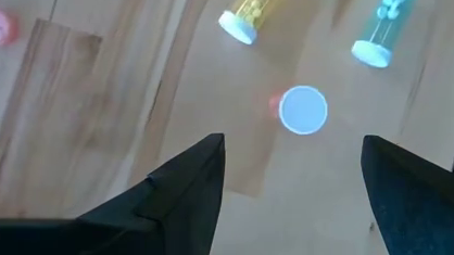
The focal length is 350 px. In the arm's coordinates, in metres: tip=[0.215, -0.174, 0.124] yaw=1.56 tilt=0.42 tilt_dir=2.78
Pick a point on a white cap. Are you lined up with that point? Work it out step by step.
White cap: pixel (303, 107)
Spot straight below the gripper: (252, 126)
Offset right in the picture ≈ 0.021 m
Offset up in the picture ≈ 0.013 m
Picture right, in the arm's axes = (cos(yaw), sin(yaw)) = (cos(1.56), sin(1.56)) = (0.011, 1.000)
Picture up, in the arm's axes = (-sin(yaw), cos(yaw)) = (-1.000, 0.011)
Move = offset right × picture right + offset up × picture up = 0.021 × (0.011, 1.000) + 0.013 × (-1.000, 0.011) = (-0.013, 0.021) m
New position = tip + move = (0.215, -0.174) + (-0.013, 0.021) = (0.202, -0.153) m
Length of the move = √((-0.013)² + 0.021²) = 0.025 m
Lined up (within 0.02 m)? 0.025 ≥ 0.02, so no
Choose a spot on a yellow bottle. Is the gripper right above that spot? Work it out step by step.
Yellow bottle: pixel (242, 18)
Spot straight below the gripper: (252, 126)
Offset right in the picture ≈ -0.010 m
Offset up in the picture ≈ 0.071 m
Picture right, in the arm's axes = (cos(yaw), sin(yaw)) = (cos(1.56), sin(1.56)) = (0.011, 1.000)
Picture up, in the arm's axes = (-sin(yaw), cos(yaw)) = (-1.000, 0.011)
Move = offset right × picture right + offset up × picture up = -0.010 × (0.011, 1.000) + 0.071 × (-1.000, 0.011) = (-0.071, -0.009) m
New position = tip + move = (0.215, -0.174) + (-0.071, -0.009) = (0.144, -0.183) m
Length of the move = √((-0.071)² + (-0.009)²) = 0.072 m
Lined up (within 0.02 m)? 0.072 ≥ 0.02, so no
